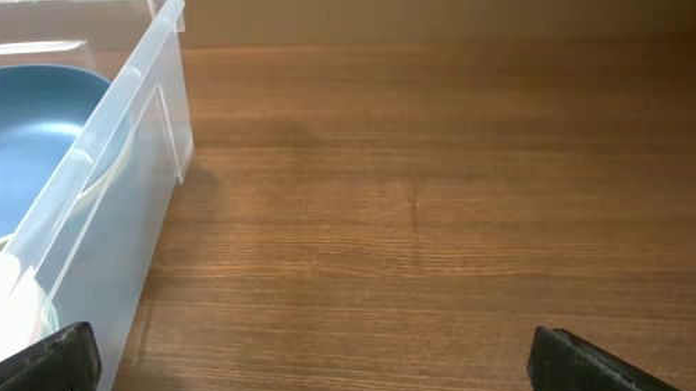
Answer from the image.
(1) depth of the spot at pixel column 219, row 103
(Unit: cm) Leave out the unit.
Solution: 48.0
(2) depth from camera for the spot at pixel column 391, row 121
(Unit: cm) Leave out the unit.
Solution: 45.3
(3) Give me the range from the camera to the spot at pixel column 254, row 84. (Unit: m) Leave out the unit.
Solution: 0.512
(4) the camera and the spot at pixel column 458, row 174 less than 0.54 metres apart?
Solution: Yes
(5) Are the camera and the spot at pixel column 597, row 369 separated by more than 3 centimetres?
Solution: Yes
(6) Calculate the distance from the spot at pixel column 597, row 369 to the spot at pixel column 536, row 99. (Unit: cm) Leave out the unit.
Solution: 45.7
